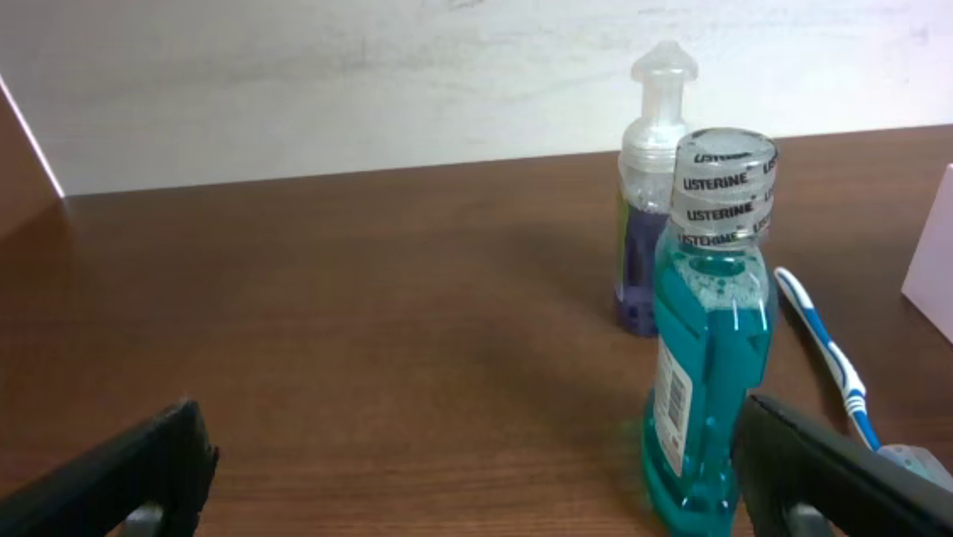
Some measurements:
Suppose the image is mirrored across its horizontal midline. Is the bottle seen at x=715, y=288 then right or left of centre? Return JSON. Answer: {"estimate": "right"}
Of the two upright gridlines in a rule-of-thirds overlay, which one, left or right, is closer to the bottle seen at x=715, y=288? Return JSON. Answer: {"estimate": "right"}
